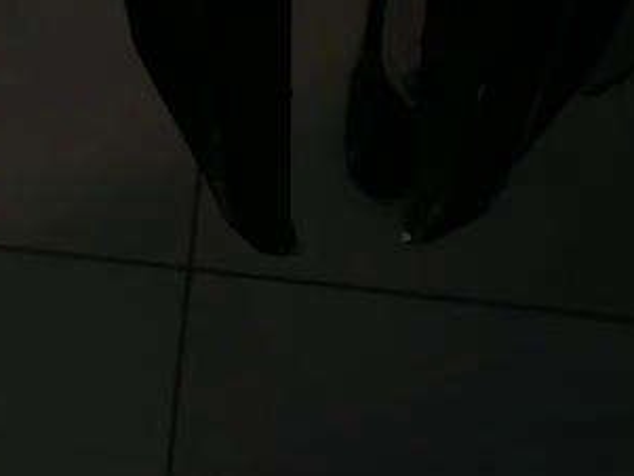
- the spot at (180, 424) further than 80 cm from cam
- Nope
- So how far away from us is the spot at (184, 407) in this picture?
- 66 cm
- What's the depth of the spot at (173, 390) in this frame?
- 66 cm
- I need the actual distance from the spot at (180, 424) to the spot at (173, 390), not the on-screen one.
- 3 cm
